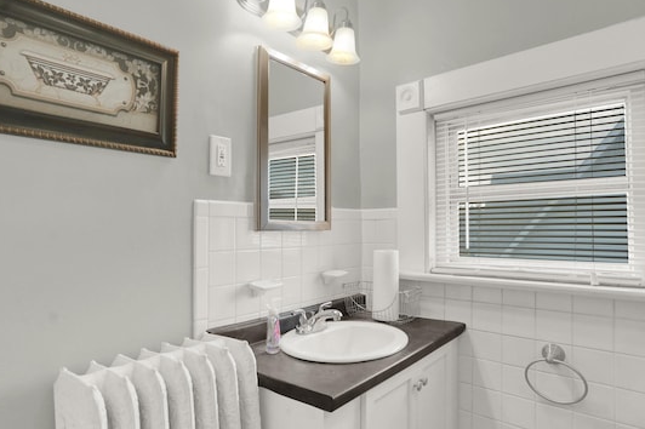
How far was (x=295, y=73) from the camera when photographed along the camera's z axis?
1.85m

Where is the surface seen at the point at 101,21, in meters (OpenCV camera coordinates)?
(-0.65, -0.57, 1.18)

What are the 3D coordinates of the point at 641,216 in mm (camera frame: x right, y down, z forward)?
(1175, 8, 1601)

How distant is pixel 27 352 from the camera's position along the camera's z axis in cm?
99

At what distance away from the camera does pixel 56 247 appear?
1050mm

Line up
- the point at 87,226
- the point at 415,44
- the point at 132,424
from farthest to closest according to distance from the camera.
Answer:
the point at 415,44
the point at 87,226
the point at 132,424

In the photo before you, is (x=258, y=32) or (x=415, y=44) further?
(x=415, y=44)

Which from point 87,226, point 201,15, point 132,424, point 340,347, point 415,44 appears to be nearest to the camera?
point 132,424

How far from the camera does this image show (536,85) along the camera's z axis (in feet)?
5.71

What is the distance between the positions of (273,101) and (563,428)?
1767 mm

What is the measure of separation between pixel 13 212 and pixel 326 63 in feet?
5.05

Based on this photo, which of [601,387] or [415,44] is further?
[415,44]

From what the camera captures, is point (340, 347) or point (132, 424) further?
point (340, 347)

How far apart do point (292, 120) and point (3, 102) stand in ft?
3.54

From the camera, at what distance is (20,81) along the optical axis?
3.30 ft

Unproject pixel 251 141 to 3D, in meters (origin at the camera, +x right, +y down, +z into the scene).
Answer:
(-0.29, -0.29, 1.63)

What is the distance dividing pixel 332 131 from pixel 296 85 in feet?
1.10

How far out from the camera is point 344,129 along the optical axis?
2.17 meters

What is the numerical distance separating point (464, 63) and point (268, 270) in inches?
51.3

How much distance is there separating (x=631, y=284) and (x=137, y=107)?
6.03 ft

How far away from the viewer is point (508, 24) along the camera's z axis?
6.08 ft

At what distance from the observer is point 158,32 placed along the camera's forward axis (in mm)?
1331

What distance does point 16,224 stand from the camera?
0.98 m
